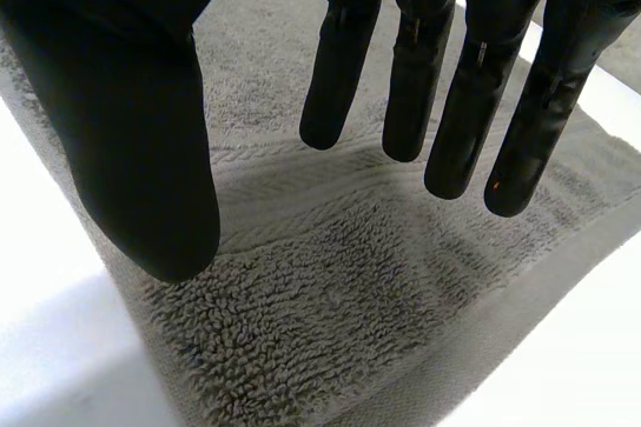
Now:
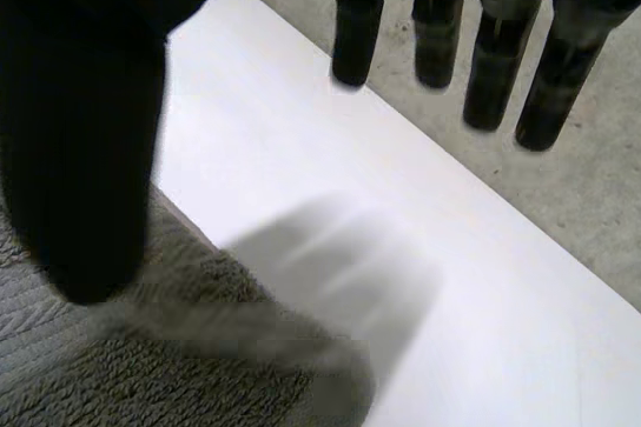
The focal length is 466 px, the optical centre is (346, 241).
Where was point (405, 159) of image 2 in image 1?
out of view
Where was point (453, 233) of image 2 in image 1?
out of view
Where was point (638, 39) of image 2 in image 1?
out of view
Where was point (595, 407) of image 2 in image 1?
out of view
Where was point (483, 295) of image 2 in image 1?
out of view
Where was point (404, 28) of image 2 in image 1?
hidden
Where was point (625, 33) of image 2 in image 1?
out of view
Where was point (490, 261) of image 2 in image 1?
out of view
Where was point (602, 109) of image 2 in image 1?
out of view
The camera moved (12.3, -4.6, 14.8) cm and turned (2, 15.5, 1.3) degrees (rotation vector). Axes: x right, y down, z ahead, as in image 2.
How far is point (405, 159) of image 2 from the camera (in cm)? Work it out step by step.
Same point in image 1: out of view, so can't triangulate
Depth ≈ 44.3 cm
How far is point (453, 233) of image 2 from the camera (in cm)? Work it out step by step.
Same point in image 1: out of view, so can't triangulate
Depth ≈ 36.9 cm
